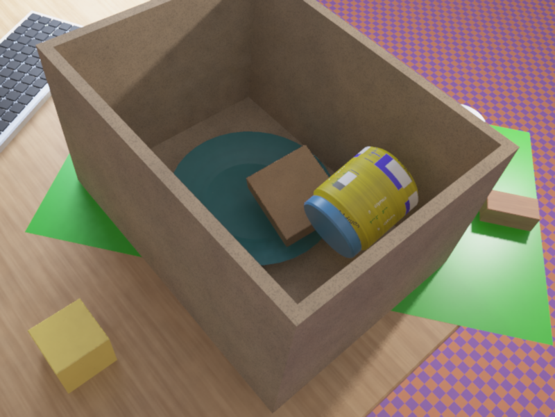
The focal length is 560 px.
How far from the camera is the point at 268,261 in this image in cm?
67.9

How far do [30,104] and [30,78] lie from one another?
54 millimetres

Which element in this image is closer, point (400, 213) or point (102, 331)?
point (102, 331)

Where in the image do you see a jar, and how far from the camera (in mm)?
(361, 201), 596 mm

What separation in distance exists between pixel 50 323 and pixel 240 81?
0.439 metres

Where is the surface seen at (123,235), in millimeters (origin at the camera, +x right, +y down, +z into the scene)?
(-194, 34, 708)

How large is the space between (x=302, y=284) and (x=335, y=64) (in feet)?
0.885

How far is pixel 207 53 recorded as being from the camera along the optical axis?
742 mm

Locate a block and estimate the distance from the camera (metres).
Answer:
(510,210), 0.750 metres

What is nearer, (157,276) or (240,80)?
(157,276)

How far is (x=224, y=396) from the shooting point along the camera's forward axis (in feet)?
1.971

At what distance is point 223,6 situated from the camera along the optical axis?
0.705m

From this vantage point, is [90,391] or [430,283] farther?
[430,283]

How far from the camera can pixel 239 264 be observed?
1.459 feet

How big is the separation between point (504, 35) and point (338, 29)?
1733mm

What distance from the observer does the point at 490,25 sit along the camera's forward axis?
7.065 ft

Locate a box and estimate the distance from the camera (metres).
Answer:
[288,192], 0.692 metres

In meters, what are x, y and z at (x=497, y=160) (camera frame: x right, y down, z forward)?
(0.211, -0.046, 0.538)

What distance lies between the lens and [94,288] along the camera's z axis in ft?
2.171

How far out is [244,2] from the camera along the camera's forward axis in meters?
0.727
